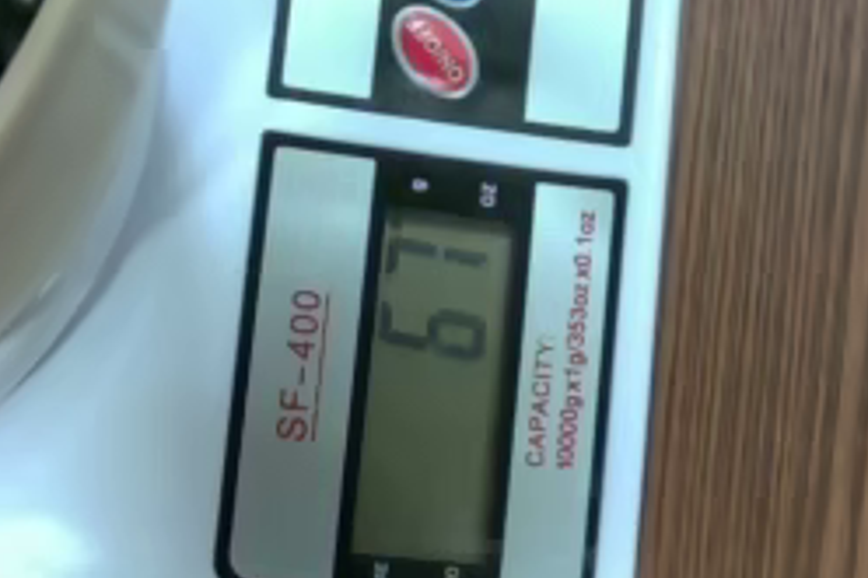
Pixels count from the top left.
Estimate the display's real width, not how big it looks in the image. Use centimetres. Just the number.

2.0

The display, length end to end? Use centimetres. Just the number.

5.1

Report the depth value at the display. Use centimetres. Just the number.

16.6

